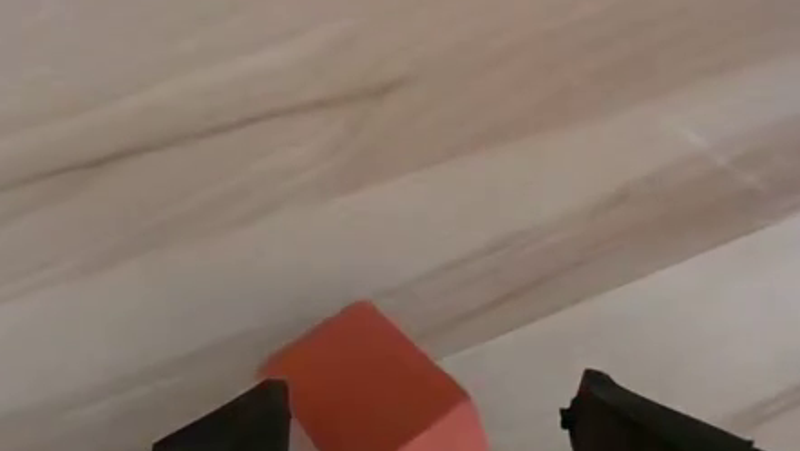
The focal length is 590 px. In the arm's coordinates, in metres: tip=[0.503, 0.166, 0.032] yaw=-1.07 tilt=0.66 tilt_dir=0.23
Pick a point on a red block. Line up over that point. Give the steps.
Red block: pixel (382, 412)
Where the gripper would land: (429, 399)
Gap right in the picture ≈ -0.008 m
Gap up in the picture ≈ -0.002 m
Picture right, in the arm's axes = (cos(yaw), sin(yaw)) = (cos(-1.07), sin(-1.07)) = (0.480, -0.877)
Picture up, in the arm's axes = (-sin(yaw), cos(yaw)) = (0.877, 0.480)
Move = gap right · picture right + gap up · picture up = -0.008 · (0.480, -0.877) + (-0.002) · (0.877, 0.480) = (-0.006, 0.006) m
New position = tip + move = (0.503, 0.166) + (-0.006, 0.006) = (0.497, 0.172) m
Distance to move = √((-0.006)² + 0.006²) = 0.008 m
Lined up before the move (within 0.02 m)? 0.008 < 0.02, so yes
